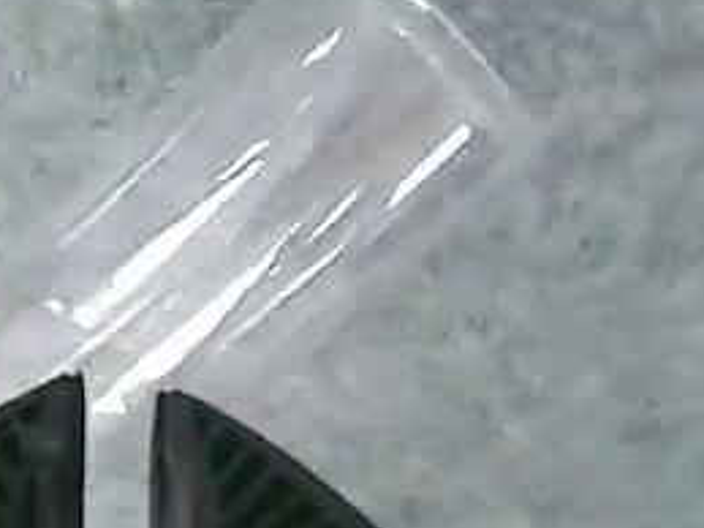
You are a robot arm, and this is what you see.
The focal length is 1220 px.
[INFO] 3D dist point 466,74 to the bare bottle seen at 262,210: 3.9 centimetres.
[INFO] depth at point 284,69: 19.6 centimetres.
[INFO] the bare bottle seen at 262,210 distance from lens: 20.2 centimetres.
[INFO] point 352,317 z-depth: 20.8 centimetres.
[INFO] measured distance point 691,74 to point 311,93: 5.9 centimetres.
